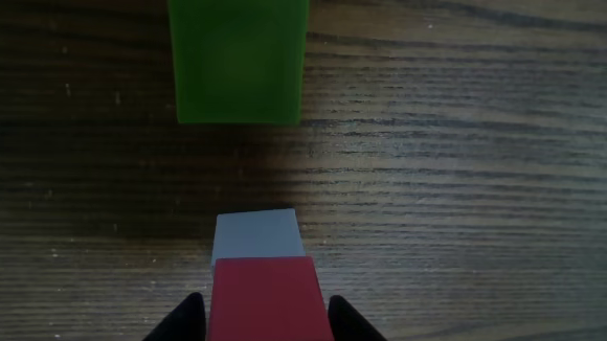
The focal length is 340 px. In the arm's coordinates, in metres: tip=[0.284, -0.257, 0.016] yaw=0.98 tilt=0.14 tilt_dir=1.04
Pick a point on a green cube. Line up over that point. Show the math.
Green cube: pixel (237, 59)
Going straight down, the gripper lands at: (259, 255)
Offset right in the image ≈ -0.005 m
Offset up in the image ≈ 0.068 m
Image right, in the arm's axes = (cos(yaw), sin(yaw)) = (cos(0.98), sin(0.98)) = (0.557, 0.830)
Image up, in the arm's axes = (-sin(yaw), cos(yaw)) = (-0.830, 0.557)
Move = offset right × image right + offset up × image up = -0.005 × (0.557, 0.830) + 0.068 × (-0.830, 0.557) = (-0.059, 0.034) m
Target = tip + move = (0.284, -0.257) + (-0.059, 0.034) = (0.225, -0.223) m
Length of the move = √((-0.059)² + 0.034²) = 0.068 m
Lined up before moving (within 0.02 m)? 0.068 ≥ 0.02, so no
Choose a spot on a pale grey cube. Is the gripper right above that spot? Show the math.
Pale grey cube: pixel (256, 235)
Going straight down, the gripper lands at: (259, 255)
Offset right in the image ≈ -0.002 m
Offset up in the image ≈ 0.017 m
Image right, in the arm's axes = (cos(yaw), sin(yaw)) = (cos(0.98), sin(0.98)) = (0.557, 0.830)
Image up, in the arm's axes = (-sin(yaw), cos(yaw)) = (-0.830, 0.557)
Move = offset right × image right + offset up × image up = -0.002 × (0.557, 0.830) + 0.017 × (-0.830, 0.557) = (-0.015, 0.008) m
Target = tip + move = (0.284, -0.257) + (-0.015, 0.008) = (0.269, -0.249) m
Length of the move = √((-0.015)² + 0.008²) = 0.017 m
Lined up (within 0.02 m)? 0.017 < 0.02, so yes
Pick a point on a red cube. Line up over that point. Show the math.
Red cube: pixel (270, 322)
Going straight down, the gripper lands at: (259, 255)
Offset right in the image ≈ -0.001 m
Offset up in the image ≈ 0.017 m, after correcting for the viewing angle (in raw pixels, the point is below the landing spot)
Image right, in the arm's axes = (cos(yaw), sin(yaw)) = (cos(0.98), sin(0.98)) = (0.557, 0.830)
Image up, in the arm's axes = (-sin(yaw), cos(yaw)) = (-0.830, 0.557)
Move = offset right × image right + offset up × image up = -0.001 × (0.557, 0.830) + 0.017 × (-0.830, 0.557) = (-0.015, 0.009) m
Target = tip + move = (0.284, -0.257) + (-0.015, 0.009) = (0.269, -0.248) m
Length of the move = √((-0.015)² + 0.009²) = 0.017 m
Lined up before moving (within 0.02 m)? 0.017 < 0.02, so yes
